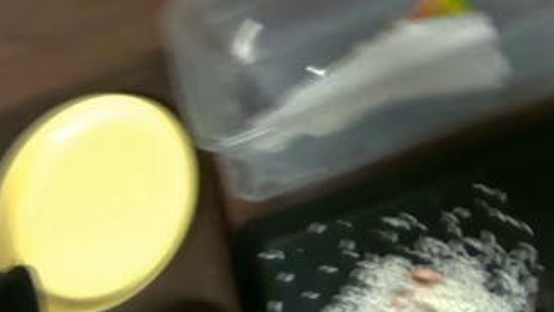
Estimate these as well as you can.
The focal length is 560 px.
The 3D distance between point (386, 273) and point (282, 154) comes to 0.118 m.
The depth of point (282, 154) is 0.434 m.
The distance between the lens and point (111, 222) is 0.459 m.
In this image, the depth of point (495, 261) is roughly 0.372 m.
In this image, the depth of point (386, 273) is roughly 0.388 m.
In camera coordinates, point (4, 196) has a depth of 0.479 m.
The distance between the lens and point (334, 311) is 0.390 m.
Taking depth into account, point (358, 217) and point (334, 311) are 0.068 m apart.
